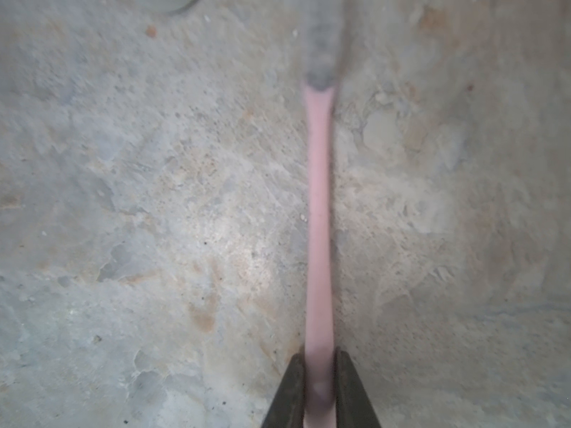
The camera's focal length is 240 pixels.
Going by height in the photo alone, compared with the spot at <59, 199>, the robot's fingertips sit lower.
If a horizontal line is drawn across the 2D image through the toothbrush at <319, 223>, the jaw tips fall below it.
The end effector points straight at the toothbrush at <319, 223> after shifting 0.000 m left and 0.051 m up.
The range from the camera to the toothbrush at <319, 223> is 0.085 m.
